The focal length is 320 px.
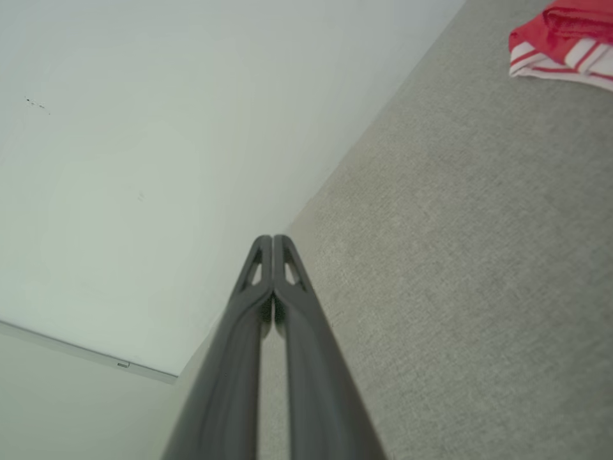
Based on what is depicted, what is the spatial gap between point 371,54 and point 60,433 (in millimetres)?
1280

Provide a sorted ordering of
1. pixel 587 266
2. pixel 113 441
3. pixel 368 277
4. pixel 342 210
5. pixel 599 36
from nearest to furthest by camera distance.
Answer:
pixel 587 266 < pixel 599 36 < pixel 368 277 < pixel 342 210 < pixel 113 441

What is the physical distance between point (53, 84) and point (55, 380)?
0.88 meters

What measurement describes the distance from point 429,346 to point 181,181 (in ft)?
1.95

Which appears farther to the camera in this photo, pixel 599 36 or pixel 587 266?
pixel 599 36

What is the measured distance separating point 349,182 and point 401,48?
1.119ft

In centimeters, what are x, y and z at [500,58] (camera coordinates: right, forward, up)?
(15.1, 25.5, 13.4)

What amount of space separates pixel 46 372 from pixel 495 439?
1195 millimetres

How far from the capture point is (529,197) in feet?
0.61

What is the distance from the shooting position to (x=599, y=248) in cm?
15.2

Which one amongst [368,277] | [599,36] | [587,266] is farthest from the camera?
[368,277]

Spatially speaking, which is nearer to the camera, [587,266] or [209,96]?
[587,266]

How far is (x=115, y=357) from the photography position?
967 millimetres

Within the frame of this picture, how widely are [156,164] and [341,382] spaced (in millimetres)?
671

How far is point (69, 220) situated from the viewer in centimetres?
67.9

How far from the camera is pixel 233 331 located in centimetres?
6.9

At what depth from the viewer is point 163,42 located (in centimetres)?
50.9

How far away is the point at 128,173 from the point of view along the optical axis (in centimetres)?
63.0

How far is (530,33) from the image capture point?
22.1cm

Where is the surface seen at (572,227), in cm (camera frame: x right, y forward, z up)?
(12.9, 16.4, 0.1)

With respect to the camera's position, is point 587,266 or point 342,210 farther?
point 342,210

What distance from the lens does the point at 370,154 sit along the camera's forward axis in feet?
1.20

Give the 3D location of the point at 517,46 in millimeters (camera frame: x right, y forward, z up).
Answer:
(149, 232, 130)
